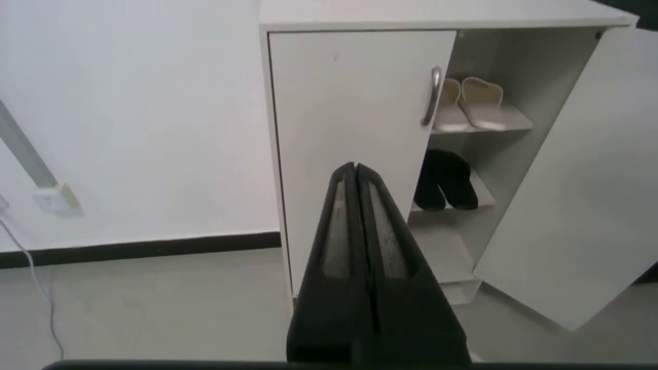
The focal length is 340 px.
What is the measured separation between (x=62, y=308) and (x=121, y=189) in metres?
0.461

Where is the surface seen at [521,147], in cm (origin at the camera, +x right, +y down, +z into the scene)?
(46.1, -10.1, 79.3)

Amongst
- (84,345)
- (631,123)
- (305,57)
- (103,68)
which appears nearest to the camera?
(305,57)

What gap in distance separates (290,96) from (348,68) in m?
0.096

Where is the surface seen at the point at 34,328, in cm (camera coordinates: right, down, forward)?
(-91.4, 43.2, 103.2)

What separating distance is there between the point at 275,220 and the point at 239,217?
122mm

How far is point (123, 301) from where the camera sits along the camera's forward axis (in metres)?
1.093

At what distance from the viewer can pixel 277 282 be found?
1152mm

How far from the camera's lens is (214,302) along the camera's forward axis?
110.1 cm

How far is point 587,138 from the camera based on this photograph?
649mm

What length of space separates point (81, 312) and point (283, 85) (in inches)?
42.30

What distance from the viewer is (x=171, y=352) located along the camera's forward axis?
0.982 m

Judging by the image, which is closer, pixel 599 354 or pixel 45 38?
pixel 45 38

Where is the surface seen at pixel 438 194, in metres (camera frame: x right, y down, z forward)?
(0.300, 0.014, 0.910)

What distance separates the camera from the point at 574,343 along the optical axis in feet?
3.489

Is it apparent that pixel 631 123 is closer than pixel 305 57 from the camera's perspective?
No

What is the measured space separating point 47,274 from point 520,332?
1607 mm

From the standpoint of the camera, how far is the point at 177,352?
0.993 meters

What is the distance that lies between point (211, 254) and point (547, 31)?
116.9 cm

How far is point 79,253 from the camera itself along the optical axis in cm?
114.6

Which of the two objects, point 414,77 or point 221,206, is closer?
point 414,77

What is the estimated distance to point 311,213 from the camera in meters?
0.687

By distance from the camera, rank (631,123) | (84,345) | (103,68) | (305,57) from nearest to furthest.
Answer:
(305,57) < (631,123) < (103,68) < (84,345)
